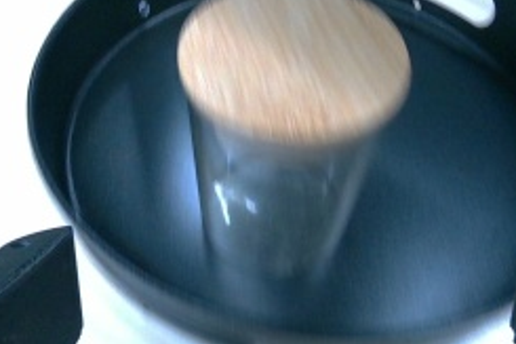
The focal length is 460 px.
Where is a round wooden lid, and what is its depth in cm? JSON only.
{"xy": [293, 64], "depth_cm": 14.1}
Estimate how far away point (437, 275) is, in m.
0.190
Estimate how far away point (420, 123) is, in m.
0.237
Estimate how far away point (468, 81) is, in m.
0.256
